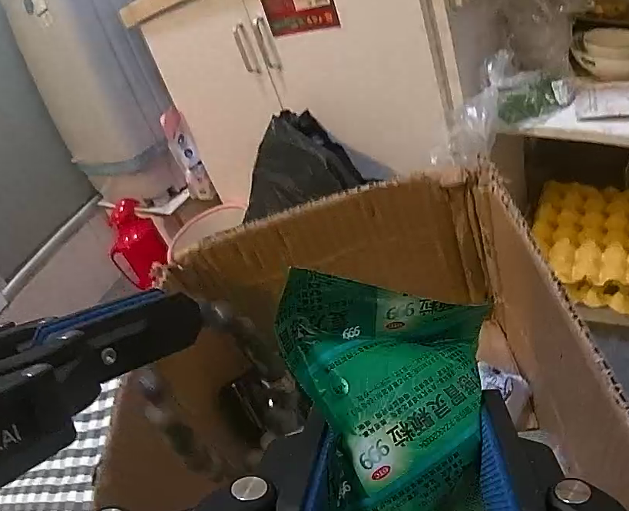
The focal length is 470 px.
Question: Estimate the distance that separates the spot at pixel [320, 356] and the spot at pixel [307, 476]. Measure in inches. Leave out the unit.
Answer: 1.1

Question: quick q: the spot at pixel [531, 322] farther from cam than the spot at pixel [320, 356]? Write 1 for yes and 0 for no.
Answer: 1

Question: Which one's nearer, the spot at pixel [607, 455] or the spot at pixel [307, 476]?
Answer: spot at pixel [307, 476]

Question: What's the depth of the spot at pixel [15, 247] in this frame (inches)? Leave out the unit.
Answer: 52.4

